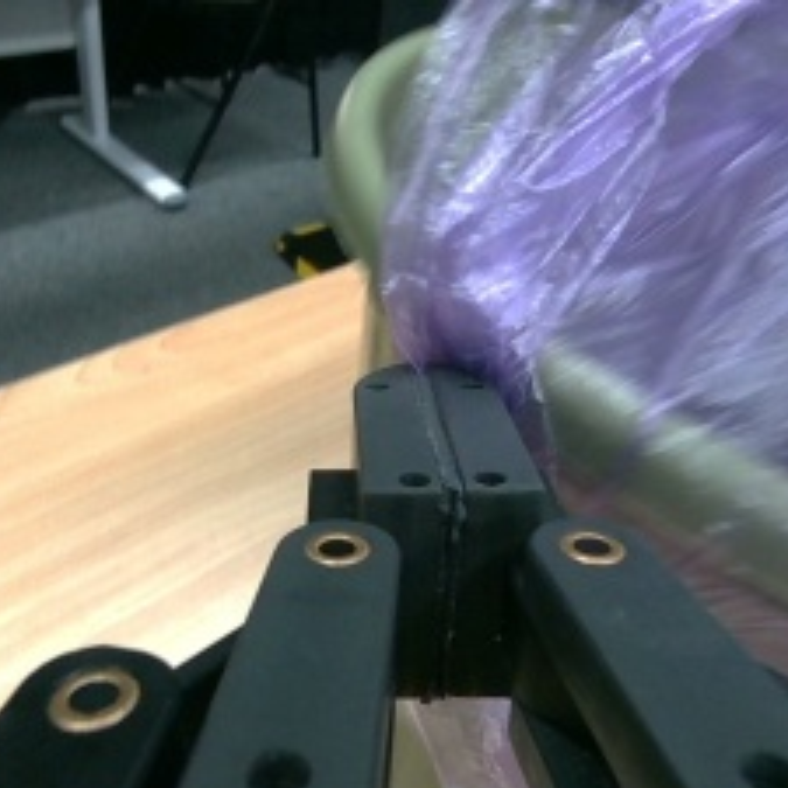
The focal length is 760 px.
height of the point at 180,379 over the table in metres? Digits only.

0.000

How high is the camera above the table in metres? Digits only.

0.249

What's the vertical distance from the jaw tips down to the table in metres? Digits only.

0.174

